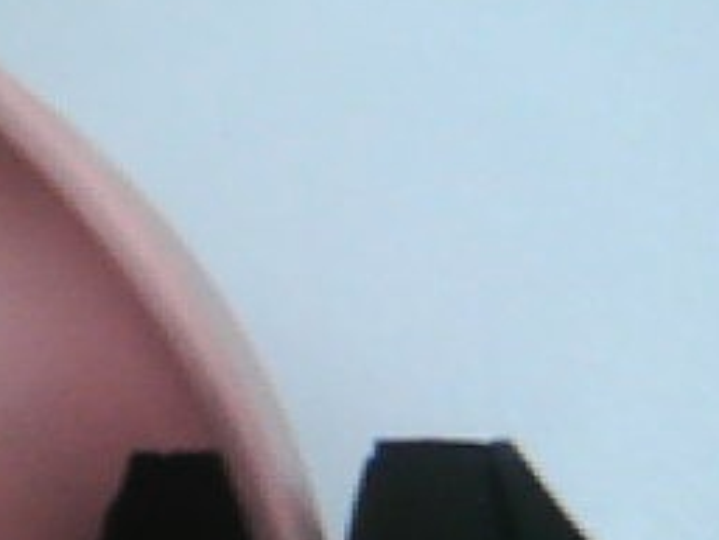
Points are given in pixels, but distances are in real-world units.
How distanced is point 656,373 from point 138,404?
12.01 inches

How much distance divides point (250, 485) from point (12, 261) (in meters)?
0.044

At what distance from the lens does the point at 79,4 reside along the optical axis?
0.565 metres

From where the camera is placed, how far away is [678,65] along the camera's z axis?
20.23 inches

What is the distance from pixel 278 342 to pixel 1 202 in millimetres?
308

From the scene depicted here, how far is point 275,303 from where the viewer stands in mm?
449

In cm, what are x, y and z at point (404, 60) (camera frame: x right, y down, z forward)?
(1.7, -8.1, 52.7)

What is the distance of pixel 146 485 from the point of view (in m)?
0.112

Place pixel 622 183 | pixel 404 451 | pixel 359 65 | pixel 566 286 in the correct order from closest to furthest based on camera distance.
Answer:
pixel 404 451
pixel 566 286
pixel 622 183
pixel 359 65

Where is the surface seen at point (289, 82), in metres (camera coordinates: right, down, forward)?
(-0.027, -0.072, 0.523)

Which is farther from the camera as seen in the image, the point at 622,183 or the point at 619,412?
the point at 622,183

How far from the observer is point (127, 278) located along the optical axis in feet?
0.419

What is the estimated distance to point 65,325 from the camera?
5.42 inches

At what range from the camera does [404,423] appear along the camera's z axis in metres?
0.415

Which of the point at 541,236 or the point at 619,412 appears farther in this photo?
the point at 541,236

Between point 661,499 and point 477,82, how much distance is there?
0.185 meters

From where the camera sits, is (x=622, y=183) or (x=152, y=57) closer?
(x=622, y=183)

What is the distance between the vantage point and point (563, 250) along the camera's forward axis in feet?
1.498

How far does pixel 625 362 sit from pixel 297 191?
0.426ft

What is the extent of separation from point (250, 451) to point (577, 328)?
0.337 meters

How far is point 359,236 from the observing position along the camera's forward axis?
46.7 centimetres

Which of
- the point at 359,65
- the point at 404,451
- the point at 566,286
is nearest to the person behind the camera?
the point at 404,451

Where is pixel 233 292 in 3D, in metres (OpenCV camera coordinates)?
(-0.042, 0.007, 0.453)
